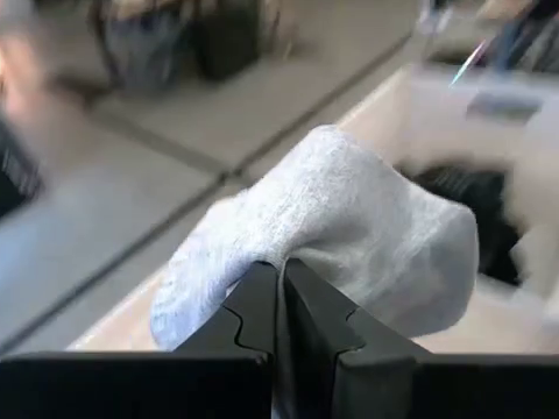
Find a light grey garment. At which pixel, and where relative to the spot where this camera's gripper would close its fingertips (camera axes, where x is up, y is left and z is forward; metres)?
(337,234), offset (0.012, -0.018, 0.013)

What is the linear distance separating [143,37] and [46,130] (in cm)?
121.1

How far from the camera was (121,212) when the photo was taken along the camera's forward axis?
2.186 metres

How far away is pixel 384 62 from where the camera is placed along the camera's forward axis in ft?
10.731

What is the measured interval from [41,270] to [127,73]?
224.2 centimetres

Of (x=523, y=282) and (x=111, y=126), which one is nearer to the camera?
(x=523, y=282)

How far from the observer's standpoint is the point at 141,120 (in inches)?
122.24

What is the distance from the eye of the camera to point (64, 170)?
2654 millimetres

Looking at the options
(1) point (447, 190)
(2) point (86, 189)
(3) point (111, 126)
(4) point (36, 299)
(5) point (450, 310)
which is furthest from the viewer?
(3) point (111, 126)

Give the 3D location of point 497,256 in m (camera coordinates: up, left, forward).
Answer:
(-0.061, -0.282, 0.513)

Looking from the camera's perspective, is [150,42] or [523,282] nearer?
[523,282]

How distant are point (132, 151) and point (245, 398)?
9.665 feet

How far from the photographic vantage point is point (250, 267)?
0.347 ft

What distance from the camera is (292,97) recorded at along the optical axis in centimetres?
302.0

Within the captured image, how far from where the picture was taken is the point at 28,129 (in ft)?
10.640

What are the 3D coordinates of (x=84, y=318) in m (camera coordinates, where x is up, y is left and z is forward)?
(-0.495, 0.886, 1.629)

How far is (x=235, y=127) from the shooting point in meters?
2.790

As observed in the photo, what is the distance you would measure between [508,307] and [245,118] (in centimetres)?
273.7
